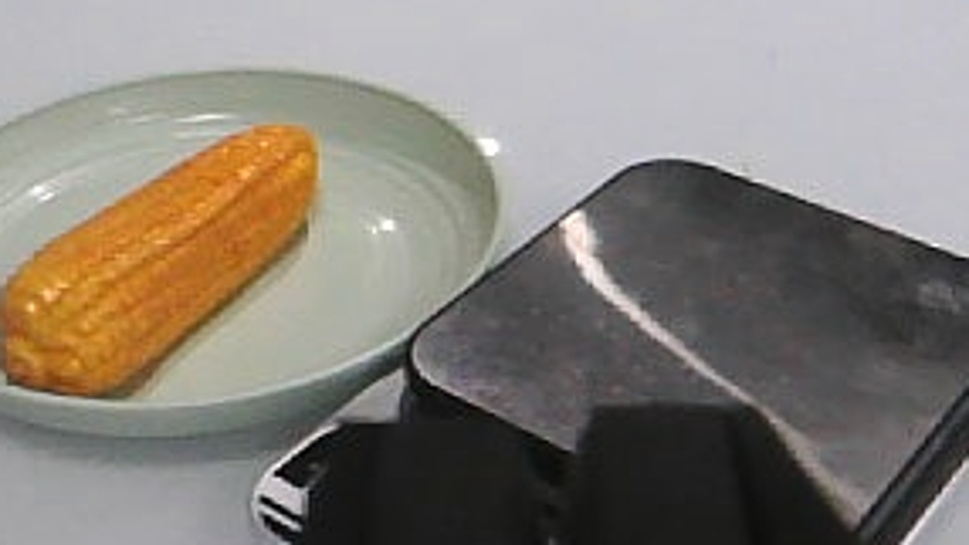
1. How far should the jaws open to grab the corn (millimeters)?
44 millimeters
